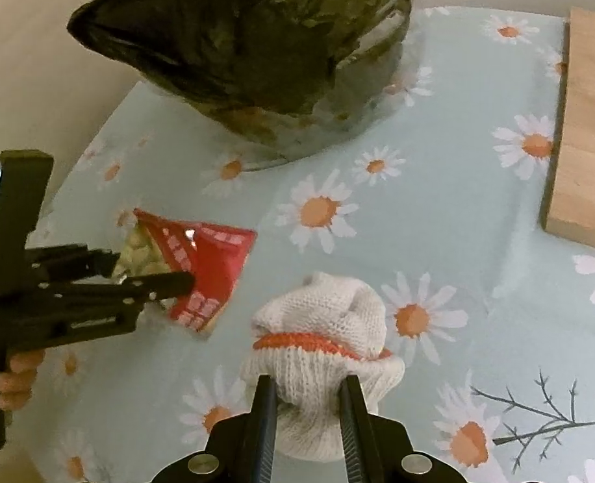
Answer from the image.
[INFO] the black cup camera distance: Not in this picture
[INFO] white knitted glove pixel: <321, 319>
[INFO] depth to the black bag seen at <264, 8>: 19 centimetres
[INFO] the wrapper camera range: 28 centimetres
